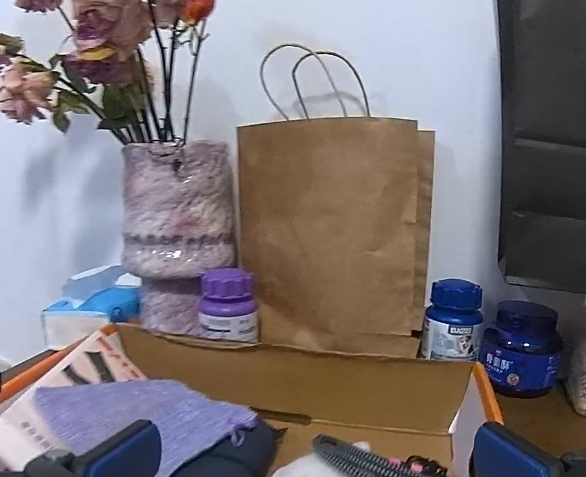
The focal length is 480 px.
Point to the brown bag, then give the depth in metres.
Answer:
(334, 226), 0.476 metres

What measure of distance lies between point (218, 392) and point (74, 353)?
0.457 ft

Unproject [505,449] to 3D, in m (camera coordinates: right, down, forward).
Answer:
(0.051, 0.049, 0.099)

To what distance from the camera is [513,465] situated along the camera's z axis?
9.4 centimetres

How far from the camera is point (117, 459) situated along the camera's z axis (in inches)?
3.81

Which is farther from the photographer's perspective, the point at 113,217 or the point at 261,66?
the point at 113,217

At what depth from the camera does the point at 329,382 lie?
37.7 centimetres

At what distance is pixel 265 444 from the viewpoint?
315 mm

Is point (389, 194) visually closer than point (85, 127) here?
Yes

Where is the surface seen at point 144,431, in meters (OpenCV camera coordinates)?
(-0.039, 0.048, 0.112)

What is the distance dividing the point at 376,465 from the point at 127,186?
15.83 inches

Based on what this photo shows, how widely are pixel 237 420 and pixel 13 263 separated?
0.668 metres

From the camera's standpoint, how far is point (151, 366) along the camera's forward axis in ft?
1.374

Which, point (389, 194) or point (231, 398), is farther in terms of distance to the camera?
point (389, 194)

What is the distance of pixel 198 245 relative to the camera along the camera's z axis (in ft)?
1.660

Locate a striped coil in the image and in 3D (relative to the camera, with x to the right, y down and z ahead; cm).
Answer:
(380,470), at (4.3, 11.5, 21.8)

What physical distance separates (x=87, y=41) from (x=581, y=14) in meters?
0.446

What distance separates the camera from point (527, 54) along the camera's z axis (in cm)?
36.4

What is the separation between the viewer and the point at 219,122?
1.929 ft

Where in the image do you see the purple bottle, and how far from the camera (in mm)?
(227,307), 477 mm
